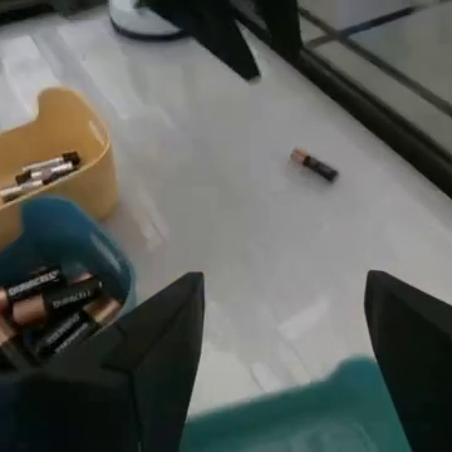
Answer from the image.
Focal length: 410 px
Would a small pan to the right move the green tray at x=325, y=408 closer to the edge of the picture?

No

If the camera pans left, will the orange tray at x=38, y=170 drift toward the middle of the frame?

Yes

